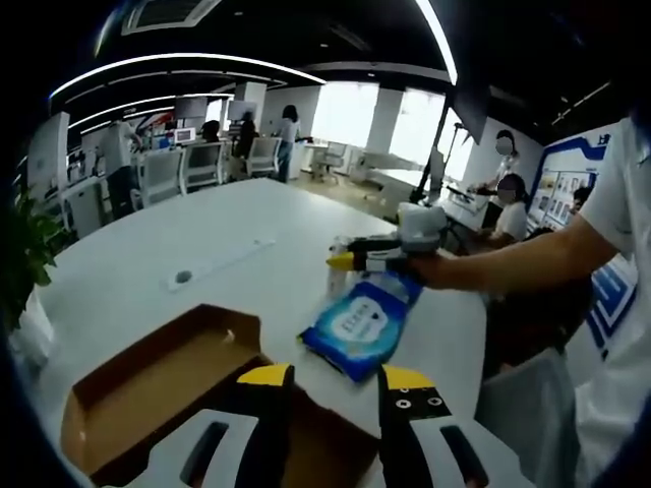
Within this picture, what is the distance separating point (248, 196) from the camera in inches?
32.32

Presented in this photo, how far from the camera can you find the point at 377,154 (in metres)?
4.062

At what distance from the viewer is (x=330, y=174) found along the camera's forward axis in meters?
4.357

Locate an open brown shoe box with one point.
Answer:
(153, 371)

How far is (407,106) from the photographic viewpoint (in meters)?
3.344

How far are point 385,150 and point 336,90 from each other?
194.3 centimetres

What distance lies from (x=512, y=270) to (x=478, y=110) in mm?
903

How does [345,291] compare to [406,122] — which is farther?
[406,122]

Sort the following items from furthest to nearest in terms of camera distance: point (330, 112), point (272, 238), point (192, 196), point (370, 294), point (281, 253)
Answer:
point (330, 112)
point (192, 196)
point (272, 238)
point (281, 253)
point (370, 294)

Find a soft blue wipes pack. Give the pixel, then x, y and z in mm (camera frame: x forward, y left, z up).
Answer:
[359, 323], at (333, -37, -90)

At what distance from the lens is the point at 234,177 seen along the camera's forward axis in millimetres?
2886

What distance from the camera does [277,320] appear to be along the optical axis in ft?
1.156

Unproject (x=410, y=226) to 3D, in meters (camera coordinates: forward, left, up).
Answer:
(0.307, -0.111, 0.062)

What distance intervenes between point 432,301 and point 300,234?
0.405 metres

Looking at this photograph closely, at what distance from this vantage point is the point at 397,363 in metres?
0.322

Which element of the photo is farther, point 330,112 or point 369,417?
point 330,112

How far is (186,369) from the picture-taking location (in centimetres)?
22.6

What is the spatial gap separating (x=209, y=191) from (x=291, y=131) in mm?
2557

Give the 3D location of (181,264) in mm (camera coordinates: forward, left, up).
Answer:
(409, 362, 6)
